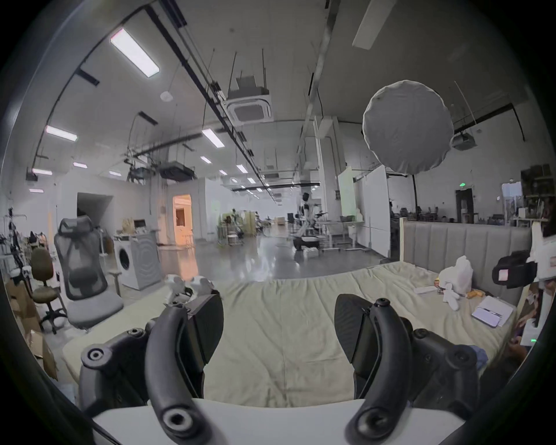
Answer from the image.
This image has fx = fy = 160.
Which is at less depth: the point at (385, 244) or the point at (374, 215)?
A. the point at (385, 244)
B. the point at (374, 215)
A. the point at (385, 244)
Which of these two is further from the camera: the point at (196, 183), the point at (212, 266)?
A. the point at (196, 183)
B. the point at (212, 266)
A. the point at (196, 183)
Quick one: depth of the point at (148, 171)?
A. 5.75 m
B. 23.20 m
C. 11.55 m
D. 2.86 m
A. 5.75 m
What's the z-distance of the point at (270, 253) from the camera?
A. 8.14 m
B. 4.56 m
B. 4.56 m
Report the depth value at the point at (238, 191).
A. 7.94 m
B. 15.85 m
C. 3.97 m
A. 7.94 m
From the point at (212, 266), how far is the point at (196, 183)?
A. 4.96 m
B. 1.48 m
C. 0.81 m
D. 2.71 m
A. 4.96 m
